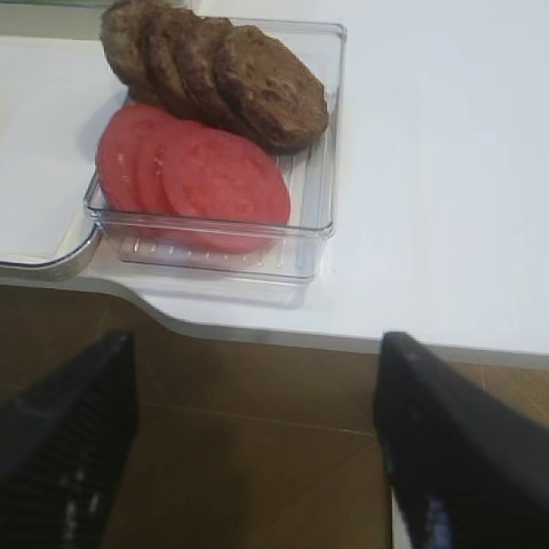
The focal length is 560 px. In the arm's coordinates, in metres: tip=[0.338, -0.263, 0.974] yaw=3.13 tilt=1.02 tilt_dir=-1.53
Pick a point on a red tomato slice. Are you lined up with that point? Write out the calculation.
Red tomato slice: at (219, 176)
Going straight down, the gripper lands at: (282, 522)
Gap right in the picture ≈ -0.031 m
Gap up in the picture ≈ 0.177 m
Picture right, in the arm's axes = (cos(yaw), sin(yaw)) = (cos(3.13), sin(3.13)) = (-1.000, 0.012)
Picture up, in the arm's axes = (-sin(yaw), cos(yaw)) = (-0.012, -1.000)
Move = gap right × picture right + gap up × picture up = -0.031 × (-1.000, 0.012) + 0.177 × (-0.012, -1.000) = (0.029, -0.177) m
Goal = tip + move = (0.338, -0.263) + (0.029, -0.177) = (0.367, -0.440) m
Distance to move = √(0.029² + (-0.177)²) = 0.179 m
Lined up (within 0.02 m)? 0.179 ≥ 0.02, so no
